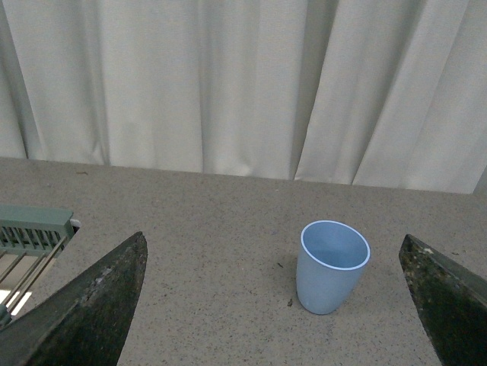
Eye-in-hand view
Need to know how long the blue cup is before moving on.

0.114 m

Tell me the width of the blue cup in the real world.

0.070 m

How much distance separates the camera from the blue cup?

0.400 m

